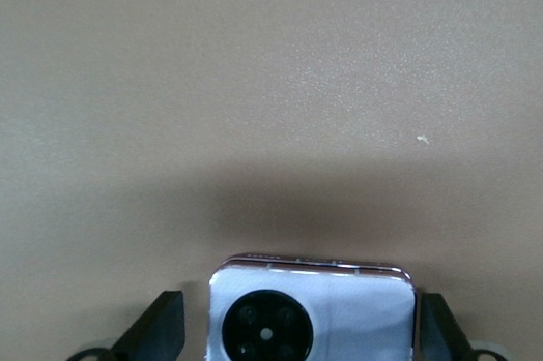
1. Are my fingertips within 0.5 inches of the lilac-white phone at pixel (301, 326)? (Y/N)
N
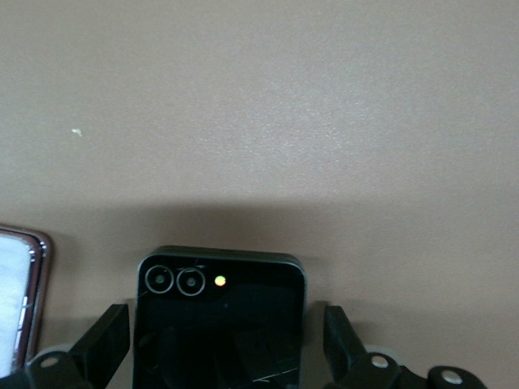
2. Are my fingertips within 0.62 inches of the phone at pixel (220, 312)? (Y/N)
N
